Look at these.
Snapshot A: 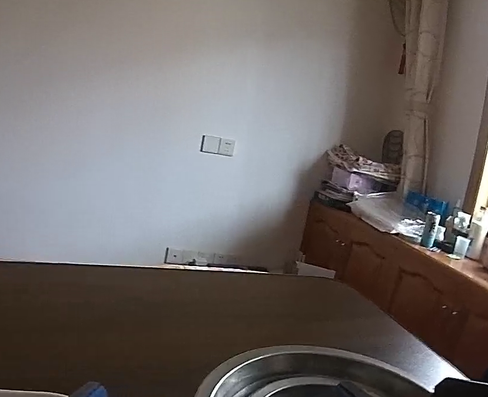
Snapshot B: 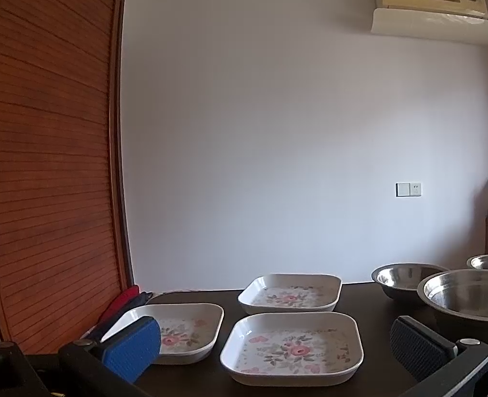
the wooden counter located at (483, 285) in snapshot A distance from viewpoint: 4.3 ft.
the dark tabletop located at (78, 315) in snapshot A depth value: 1.2 ft.
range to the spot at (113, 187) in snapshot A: 6.7 ft.
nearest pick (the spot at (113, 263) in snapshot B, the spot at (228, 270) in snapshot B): The spot at (113, 263) in snapshot B.
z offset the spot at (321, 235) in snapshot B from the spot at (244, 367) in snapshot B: 6.1 ft.
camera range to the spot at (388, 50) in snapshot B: 6.8 ft.
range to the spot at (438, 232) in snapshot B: 6.8 ft.
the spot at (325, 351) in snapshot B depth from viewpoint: 1.2 ft.
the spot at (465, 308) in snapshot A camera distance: 4.4 ft.
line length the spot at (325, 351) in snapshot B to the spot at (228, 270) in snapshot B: 6.5 ft.
